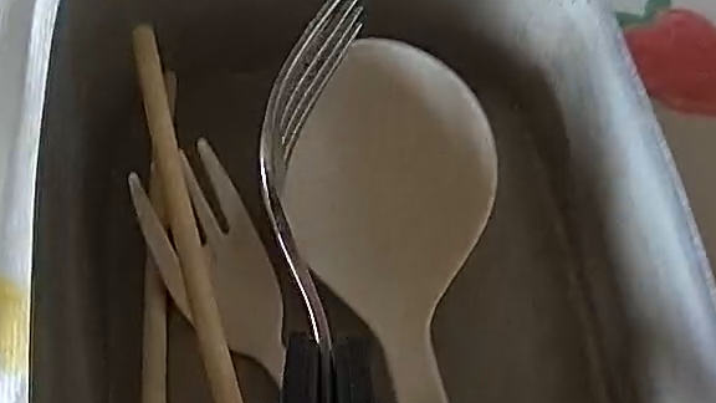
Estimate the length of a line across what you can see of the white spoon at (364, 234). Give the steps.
Physical size ≈ 4.0 cm
Edge pixels: (292, 224), (470, 251)
Size in pixels = √((470 − 292)² + (251 − 224)²) = 180 px
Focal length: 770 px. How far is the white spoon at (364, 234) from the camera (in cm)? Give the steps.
Depth = focal length × physical size ÷ size in pixels = 770 × 4.0 ÷ 180 = 17.1 cm
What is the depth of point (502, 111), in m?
0.209
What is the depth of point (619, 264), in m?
0.163
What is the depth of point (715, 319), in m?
0.124
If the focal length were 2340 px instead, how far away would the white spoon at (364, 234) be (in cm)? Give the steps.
Depth = focal length × physical size ÷ size in pixels = 2340 × 4.0 ÷ 180 = 52.0 cm
